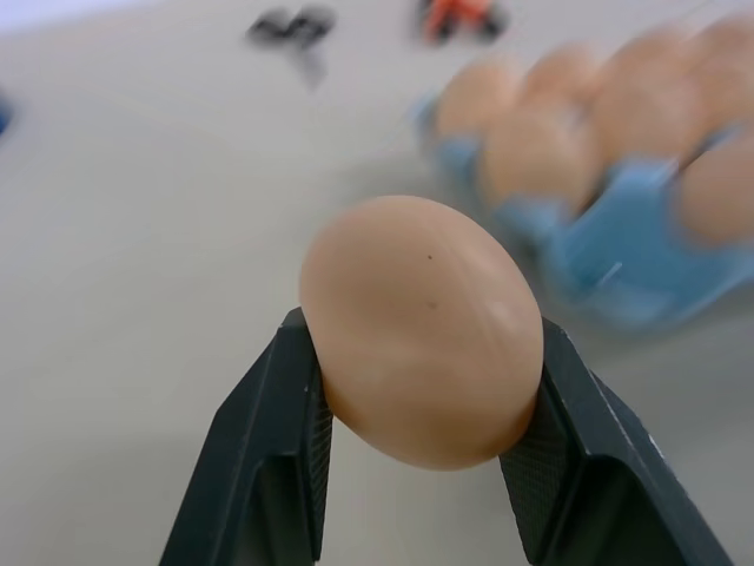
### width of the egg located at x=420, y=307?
1.4 inches

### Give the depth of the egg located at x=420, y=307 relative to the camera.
2.6 inches

